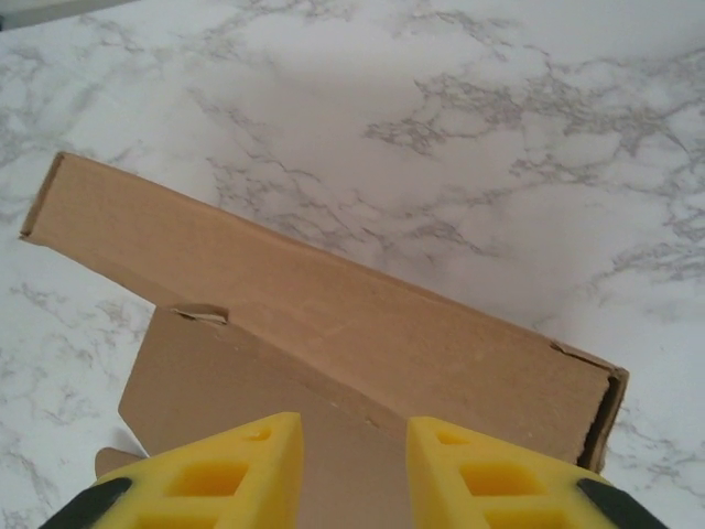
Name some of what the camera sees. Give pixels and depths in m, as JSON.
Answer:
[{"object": "tray", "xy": [331, 320], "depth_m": 0.165}]

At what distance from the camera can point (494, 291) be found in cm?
29.1

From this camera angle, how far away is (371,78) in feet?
1.140

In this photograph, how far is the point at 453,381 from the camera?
0.479 feet

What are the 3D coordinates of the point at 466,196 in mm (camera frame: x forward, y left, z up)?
(306, -81, 51)

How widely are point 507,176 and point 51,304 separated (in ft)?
1.523

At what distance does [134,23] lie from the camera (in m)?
0.466

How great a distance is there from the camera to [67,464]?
414 millimetres

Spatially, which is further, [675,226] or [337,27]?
[337,27]

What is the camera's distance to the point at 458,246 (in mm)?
304

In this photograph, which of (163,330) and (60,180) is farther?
(163,330)

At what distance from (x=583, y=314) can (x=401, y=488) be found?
0.165 metres

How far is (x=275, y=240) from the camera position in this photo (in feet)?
0.586

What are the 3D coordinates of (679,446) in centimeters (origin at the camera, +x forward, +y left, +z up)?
(24.2, -18.4, -10.1)

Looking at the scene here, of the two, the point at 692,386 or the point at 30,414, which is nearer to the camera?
the point at 692,386

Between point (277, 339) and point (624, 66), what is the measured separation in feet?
0.926

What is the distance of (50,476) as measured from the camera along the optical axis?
42.1 cm

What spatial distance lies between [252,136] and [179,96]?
106 millimetres
